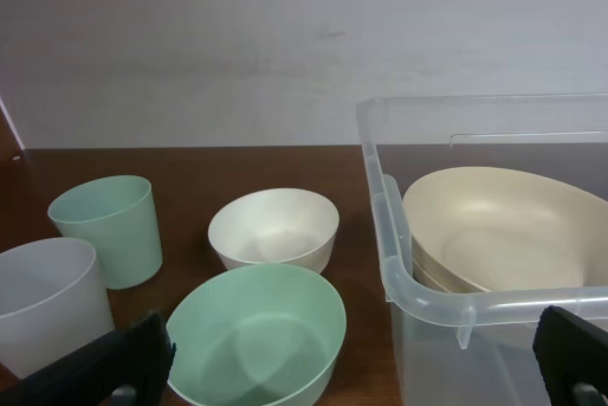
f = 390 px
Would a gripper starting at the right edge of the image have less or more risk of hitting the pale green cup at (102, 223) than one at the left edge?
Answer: less
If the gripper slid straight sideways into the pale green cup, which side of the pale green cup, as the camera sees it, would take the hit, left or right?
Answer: right
